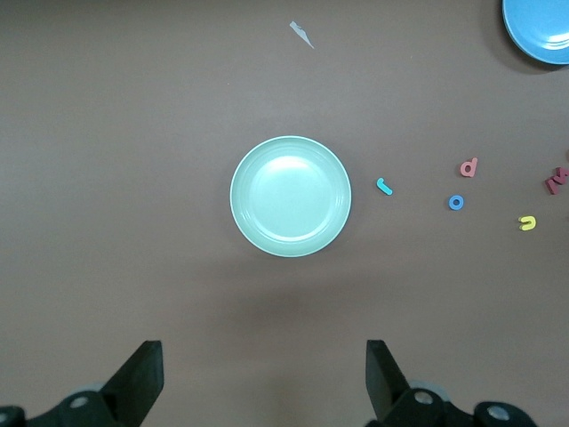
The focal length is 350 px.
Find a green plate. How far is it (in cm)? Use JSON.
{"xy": [291, 197], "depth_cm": 58.2}
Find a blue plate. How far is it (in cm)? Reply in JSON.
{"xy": [537, 27], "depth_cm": 54.5}
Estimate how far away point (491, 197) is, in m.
0.58
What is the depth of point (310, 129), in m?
0.57
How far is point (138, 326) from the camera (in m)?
0.62
